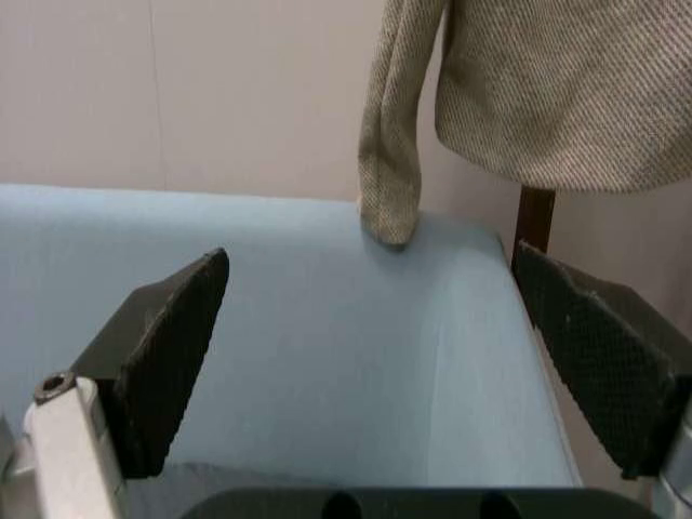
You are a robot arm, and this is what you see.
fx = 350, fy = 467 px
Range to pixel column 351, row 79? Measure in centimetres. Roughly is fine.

Approx. 67 centimeters.

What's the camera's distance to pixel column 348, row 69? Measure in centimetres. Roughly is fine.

Approx. 67 centimeters.

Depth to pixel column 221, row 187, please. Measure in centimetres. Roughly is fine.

Approx. 74 centimeters.

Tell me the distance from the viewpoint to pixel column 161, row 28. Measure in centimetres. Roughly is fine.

Approx. 68 centimeters.

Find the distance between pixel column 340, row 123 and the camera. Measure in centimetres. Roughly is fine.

Approx. 69 centimeters.

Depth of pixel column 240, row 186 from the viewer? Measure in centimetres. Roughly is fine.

Approx. 74 centimeters.

